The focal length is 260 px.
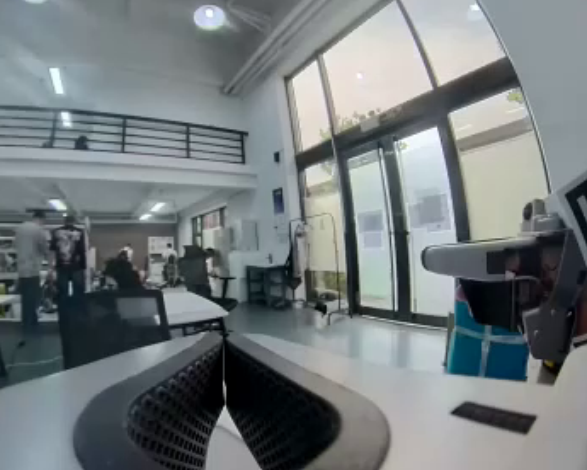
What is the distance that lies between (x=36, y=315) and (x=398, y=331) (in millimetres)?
4707

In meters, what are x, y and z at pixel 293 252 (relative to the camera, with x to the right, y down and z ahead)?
(0.005, 0.288, 4.183)

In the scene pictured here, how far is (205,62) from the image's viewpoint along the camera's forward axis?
4.204 m

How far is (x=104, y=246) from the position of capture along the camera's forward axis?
4425mm

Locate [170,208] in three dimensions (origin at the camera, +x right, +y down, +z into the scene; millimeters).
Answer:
(-2742, -571, 5300)

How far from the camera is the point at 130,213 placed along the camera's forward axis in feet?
15.602

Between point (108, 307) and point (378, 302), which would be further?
point (378, 302)

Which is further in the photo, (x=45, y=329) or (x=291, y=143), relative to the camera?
(x=291, y=143)

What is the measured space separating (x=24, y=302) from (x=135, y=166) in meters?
2.705

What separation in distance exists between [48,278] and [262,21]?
542.0 centimetres

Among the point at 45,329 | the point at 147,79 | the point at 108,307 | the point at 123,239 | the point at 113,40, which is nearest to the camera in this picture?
the point at 108,307

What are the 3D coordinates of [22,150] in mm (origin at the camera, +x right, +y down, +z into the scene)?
(-3834, -1169, 2238)

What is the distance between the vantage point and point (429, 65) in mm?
2765

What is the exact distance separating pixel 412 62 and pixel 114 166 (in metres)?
4.576

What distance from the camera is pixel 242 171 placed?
478.1cm

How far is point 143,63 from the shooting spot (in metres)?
3.396

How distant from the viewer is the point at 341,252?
3898 mm

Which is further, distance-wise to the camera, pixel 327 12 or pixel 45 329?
pixel 327 12

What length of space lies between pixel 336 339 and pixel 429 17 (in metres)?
4.094

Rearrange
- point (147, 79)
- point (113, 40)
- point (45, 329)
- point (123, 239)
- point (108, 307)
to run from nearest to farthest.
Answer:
point (108, 307)
point (45, 329)
point (113, 40)
point (147, 79)
point (123, 239)

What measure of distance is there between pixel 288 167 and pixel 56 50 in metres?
4.445

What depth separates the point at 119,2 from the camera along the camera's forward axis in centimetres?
269.7

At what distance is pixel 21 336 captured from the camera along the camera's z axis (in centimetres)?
194.9
